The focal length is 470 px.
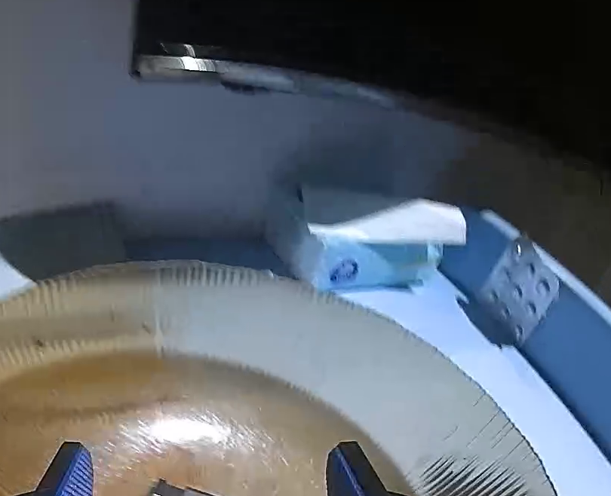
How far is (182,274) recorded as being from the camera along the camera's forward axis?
0.722 feet

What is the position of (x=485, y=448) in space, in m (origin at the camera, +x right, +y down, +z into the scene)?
(0.090, 0.090, 0.196)

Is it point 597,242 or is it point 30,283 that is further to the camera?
point 597,242

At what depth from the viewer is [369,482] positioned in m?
0.092

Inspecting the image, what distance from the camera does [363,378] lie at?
23.5 cm

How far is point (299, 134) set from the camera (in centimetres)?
38.9

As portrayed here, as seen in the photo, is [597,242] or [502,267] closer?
[502,267]

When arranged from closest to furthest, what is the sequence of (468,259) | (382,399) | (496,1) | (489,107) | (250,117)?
(382,399) → (496,1) → (489,107) → (250,117) → (468,259)

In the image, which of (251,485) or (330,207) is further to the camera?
(330,207)

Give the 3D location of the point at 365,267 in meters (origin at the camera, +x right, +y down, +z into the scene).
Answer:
(0.049, 0.015, 0.380)

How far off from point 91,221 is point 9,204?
0.066 m

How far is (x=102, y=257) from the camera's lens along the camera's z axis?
12.58 inches

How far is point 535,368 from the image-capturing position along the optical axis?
0.370 meters

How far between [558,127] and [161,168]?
350 mm

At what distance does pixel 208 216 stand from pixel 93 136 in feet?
0.400

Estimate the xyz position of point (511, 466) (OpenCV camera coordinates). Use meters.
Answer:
(0.100, 0.093, 0.182)

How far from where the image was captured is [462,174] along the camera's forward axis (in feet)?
1.683

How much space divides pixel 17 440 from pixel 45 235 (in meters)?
0.192

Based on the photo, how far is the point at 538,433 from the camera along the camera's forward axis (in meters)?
0.300

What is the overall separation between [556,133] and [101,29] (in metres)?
0.378

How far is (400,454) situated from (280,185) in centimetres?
25.4

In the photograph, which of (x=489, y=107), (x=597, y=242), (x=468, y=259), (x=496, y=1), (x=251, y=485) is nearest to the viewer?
(x=251, y=485)

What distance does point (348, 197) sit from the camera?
0.385 m
